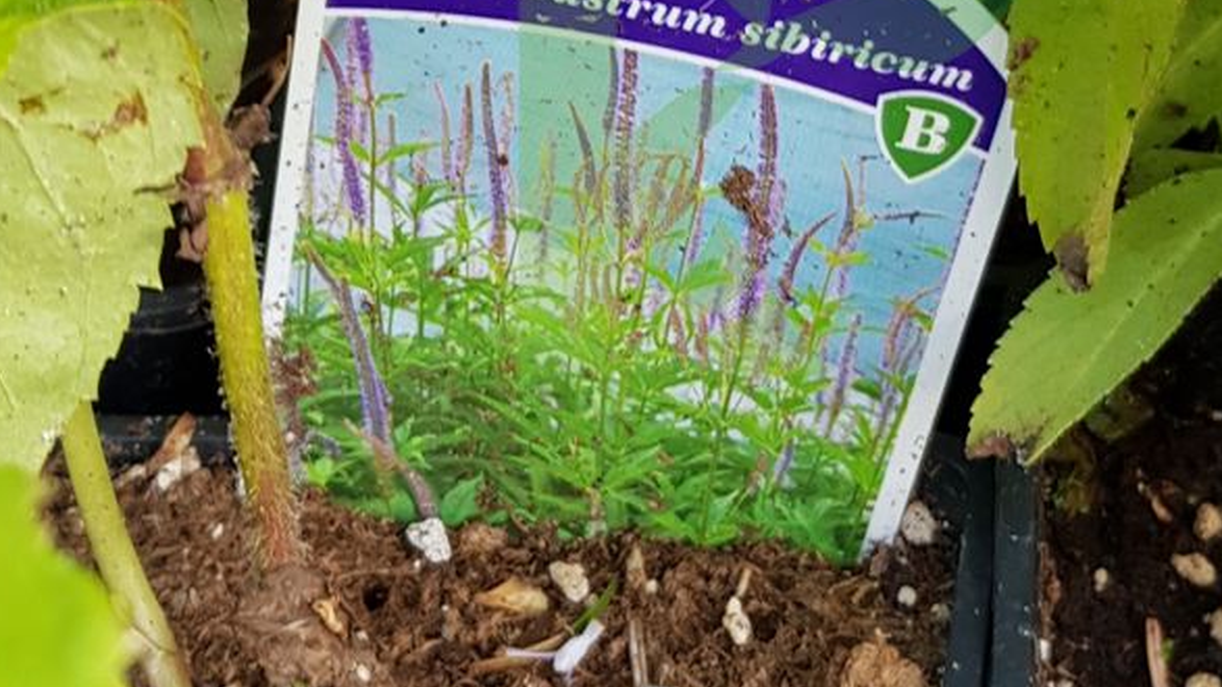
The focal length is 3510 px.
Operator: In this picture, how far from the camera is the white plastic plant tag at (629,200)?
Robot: 35.5 centimeters
